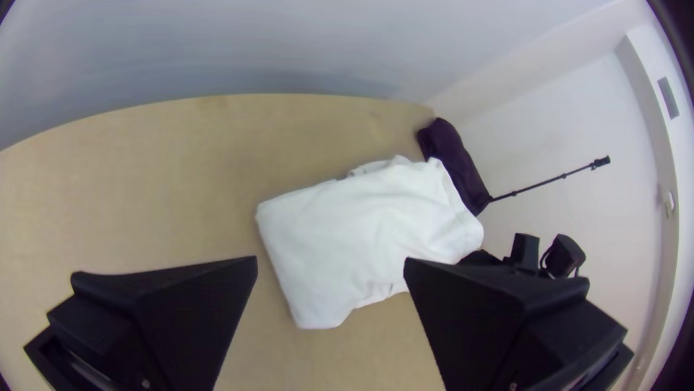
From the surface at (363, 72) to the surface at (431, 329) it is 65.0cm.
From the lens, the surface at (440, 348) is about 7.3cm away.
Relative to the camera, the surface at (259, 334) sits at a depth of 24.4cm.
